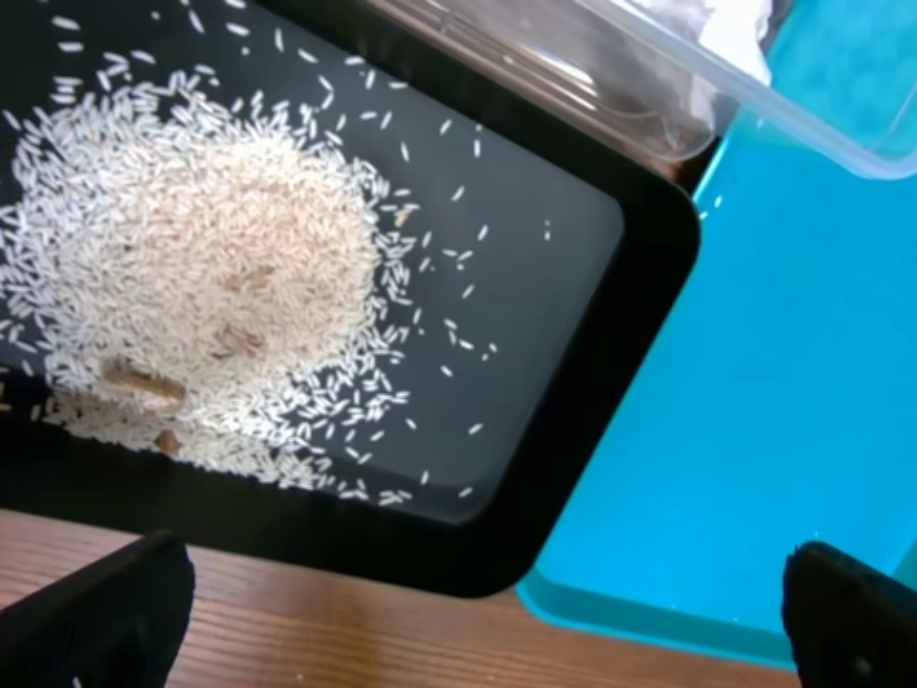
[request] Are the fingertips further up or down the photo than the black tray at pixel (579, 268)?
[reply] Down.
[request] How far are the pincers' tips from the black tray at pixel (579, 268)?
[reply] Around 7.5 inches.
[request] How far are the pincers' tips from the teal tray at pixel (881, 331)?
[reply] Around 12.7 inches.
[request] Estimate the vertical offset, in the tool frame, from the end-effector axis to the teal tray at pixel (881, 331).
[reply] Down 2.7 inches.
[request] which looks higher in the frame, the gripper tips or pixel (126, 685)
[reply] The gripper tips.
